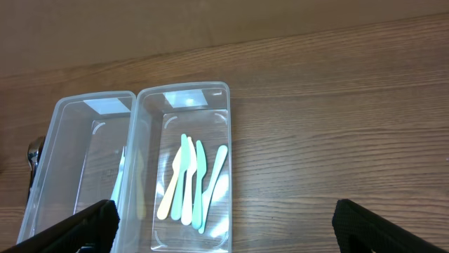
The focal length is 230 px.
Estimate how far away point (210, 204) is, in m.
0.446
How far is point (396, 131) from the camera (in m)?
0.441
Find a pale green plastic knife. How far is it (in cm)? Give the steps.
Location: (201, 164)
Opposite edges: (197, 228), (202, 146)
Span in the image = √((202 − 197)² + (228 − 146)²) = 82 px
Real span ≈ 16.1 cm
Distance from the camera = focal length × real span ÷ span in the image = 230 × 16.1 ÷ 82 = 45.2 cm
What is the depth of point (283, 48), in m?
0.554
